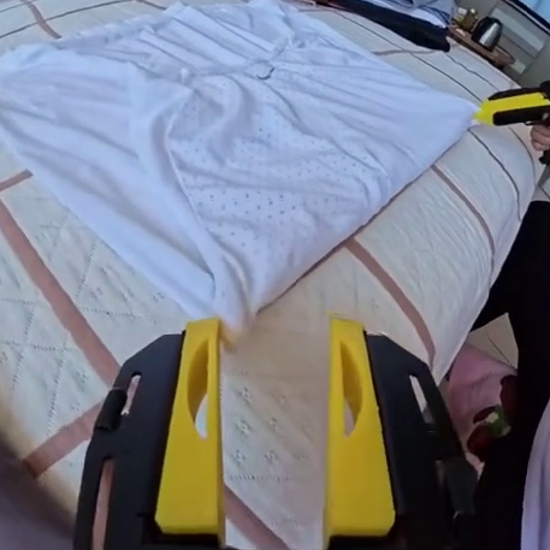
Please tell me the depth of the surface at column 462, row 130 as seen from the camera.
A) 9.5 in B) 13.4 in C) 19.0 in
C
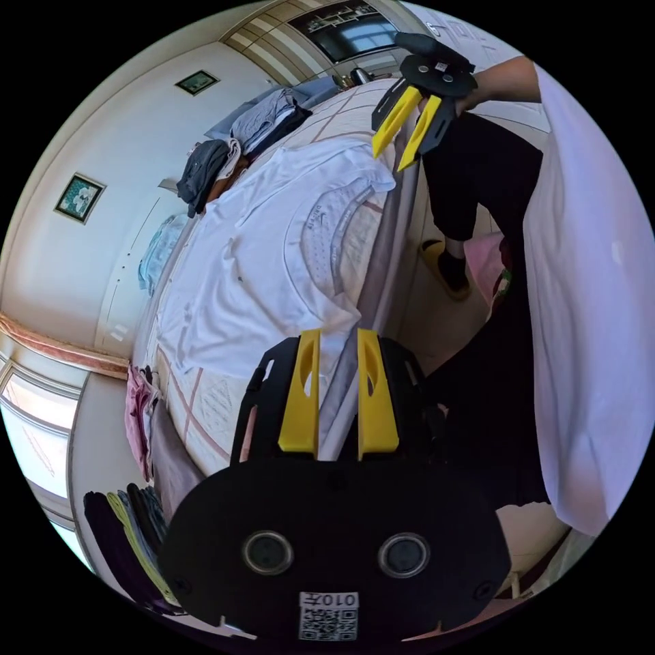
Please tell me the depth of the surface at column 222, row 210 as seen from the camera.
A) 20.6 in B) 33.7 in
A
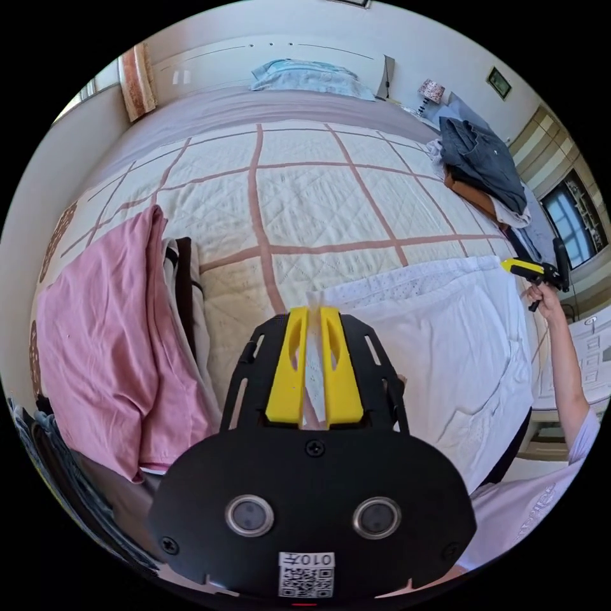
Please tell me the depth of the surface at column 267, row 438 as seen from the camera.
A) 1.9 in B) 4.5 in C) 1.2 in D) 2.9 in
A
